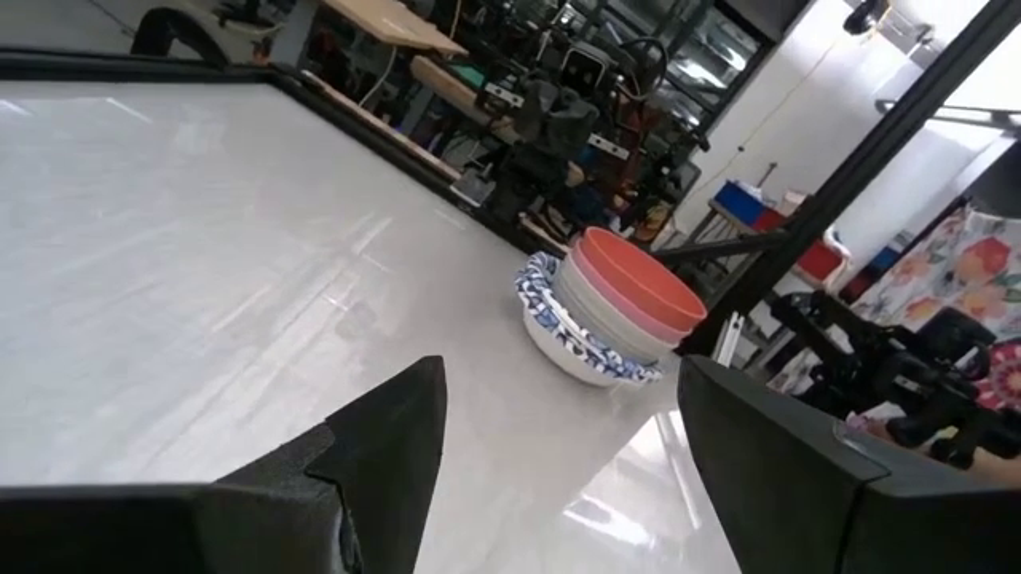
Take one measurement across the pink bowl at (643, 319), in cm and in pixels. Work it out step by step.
True span ≈ 12.6 cm
Edge pixels: (574, 261), (677, 340)
Span in the image = √((677 − 574)² + (340 − 261)²) = 130 px
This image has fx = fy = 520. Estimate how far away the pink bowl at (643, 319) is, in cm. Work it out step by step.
Depth = focal length × true span / span in the image = 520 × 12.6 / 130 = 50.4 cm
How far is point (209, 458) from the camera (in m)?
0.224
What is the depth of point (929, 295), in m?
2.673
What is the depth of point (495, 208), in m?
0.742
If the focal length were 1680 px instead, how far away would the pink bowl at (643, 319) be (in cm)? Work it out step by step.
Depth = focal length × true span / span in the image = 1680 × 12.6 / 130 = 162.8 cm
